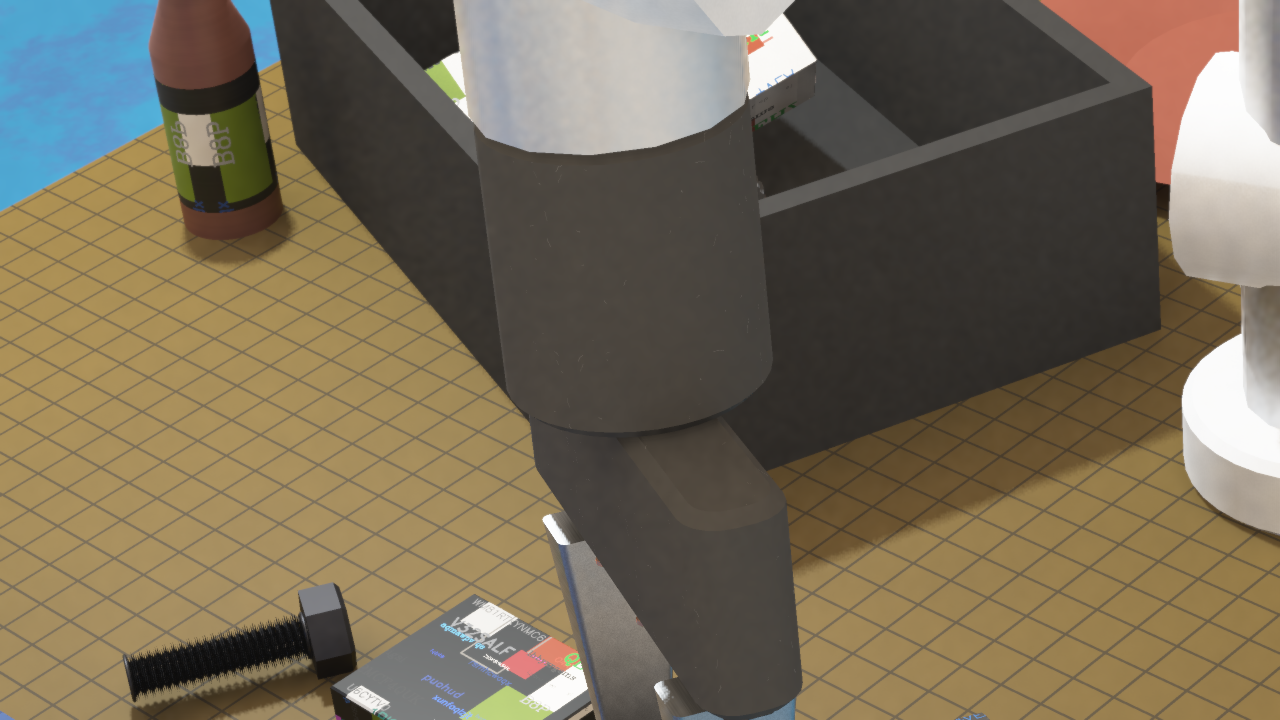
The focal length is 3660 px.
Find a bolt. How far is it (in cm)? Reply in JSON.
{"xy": [255, 646], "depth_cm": 142.4}
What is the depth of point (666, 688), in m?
0.91
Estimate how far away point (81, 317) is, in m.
1.68
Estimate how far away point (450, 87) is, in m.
1.66
